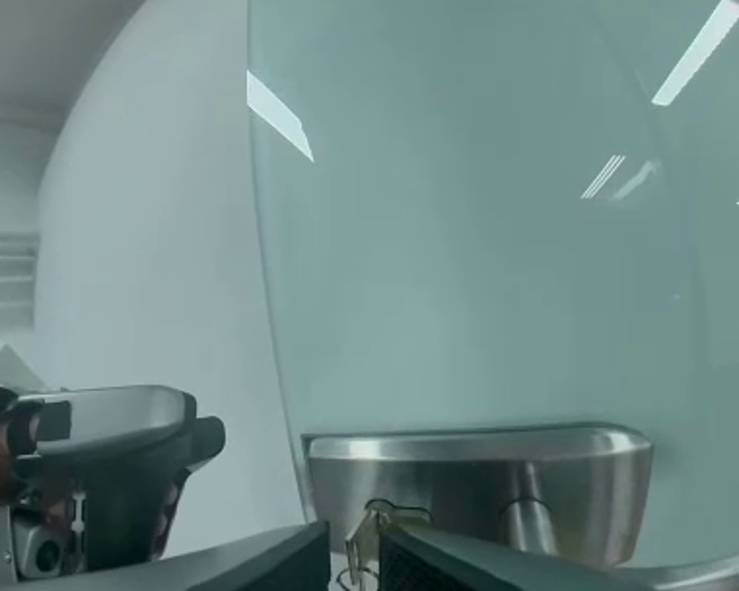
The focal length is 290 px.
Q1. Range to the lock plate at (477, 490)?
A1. Close to 0.111 m.

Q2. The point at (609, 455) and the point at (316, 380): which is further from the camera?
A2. That's the point at (316, 380).

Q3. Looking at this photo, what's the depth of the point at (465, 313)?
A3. 0.142 m from the camera.

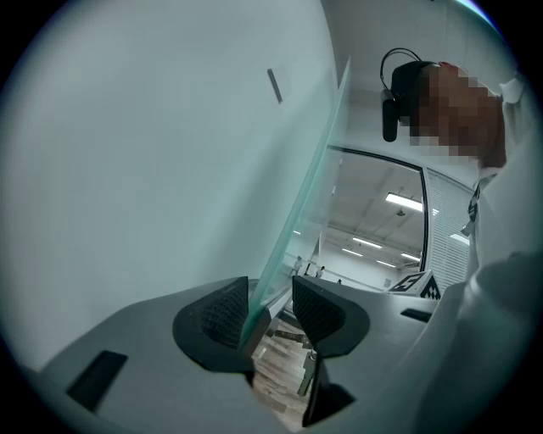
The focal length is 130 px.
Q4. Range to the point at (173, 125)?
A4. Close to 0.105 m.

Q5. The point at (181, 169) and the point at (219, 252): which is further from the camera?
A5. That's the point at (219, 252).

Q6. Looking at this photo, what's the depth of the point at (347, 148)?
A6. 1.195 m from the camera.

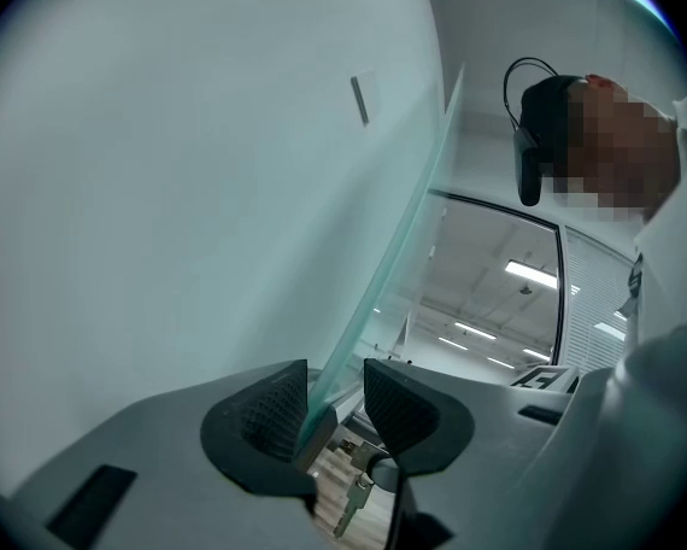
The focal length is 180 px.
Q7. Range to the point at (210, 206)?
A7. Close to 0.128 m.

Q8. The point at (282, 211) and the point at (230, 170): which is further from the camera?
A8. That's the point at (282, 211).

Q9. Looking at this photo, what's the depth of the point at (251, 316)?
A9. 0.207 m from the camera.

